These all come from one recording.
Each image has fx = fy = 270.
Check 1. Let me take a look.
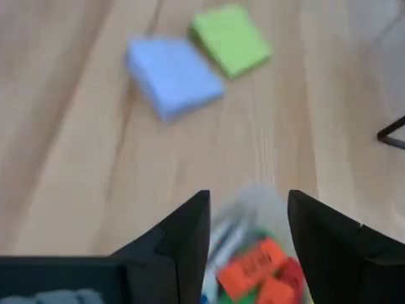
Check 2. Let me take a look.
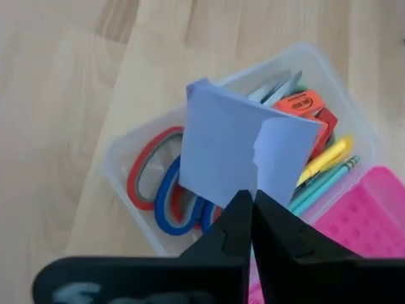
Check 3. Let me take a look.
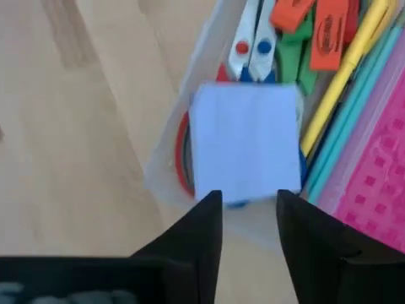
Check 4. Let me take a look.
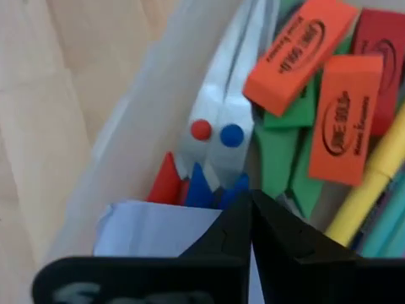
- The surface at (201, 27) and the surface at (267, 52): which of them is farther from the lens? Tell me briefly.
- The surface at (201, 27), I'd say.
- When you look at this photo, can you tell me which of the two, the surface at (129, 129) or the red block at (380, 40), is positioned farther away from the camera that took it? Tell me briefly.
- Looks like the surface at (129, 129).
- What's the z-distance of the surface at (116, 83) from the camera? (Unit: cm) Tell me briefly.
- 14.6 cm or so.
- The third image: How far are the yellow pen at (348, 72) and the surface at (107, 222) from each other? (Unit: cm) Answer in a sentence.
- The distance is about 22.1 cm.
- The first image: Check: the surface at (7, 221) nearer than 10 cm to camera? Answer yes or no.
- no
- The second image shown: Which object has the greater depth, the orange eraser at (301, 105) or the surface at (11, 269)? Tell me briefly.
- The orange eraser at (301, 105), I'd say.
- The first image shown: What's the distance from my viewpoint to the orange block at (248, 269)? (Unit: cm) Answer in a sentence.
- The camera is 18.4 cm from the orange block at (248, 269).
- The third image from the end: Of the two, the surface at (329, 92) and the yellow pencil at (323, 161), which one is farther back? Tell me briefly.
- The surface at (329, 92), by depth.
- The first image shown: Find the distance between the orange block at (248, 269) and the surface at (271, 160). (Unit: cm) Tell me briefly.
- About 11.3 cm apart.
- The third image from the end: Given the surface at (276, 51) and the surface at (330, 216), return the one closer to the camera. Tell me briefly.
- The surface at (330, 216), by the look of it.
